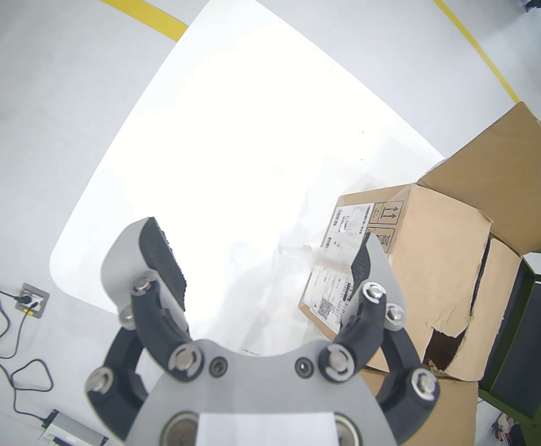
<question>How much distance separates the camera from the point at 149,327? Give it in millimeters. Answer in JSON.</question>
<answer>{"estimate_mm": 71}</answer>
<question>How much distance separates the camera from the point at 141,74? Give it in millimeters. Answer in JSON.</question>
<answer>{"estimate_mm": 814}</answer>
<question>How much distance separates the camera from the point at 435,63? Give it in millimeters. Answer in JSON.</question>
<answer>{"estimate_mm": 1267}</answer>
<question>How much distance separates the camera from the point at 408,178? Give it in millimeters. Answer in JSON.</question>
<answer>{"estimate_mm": 442}</answer>
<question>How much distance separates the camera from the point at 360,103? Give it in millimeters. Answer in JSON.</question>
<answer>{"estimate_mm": 402}</answer>
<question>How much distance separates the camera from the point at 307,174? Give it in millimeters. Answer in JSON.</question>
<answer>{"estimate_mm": 380}</answer>
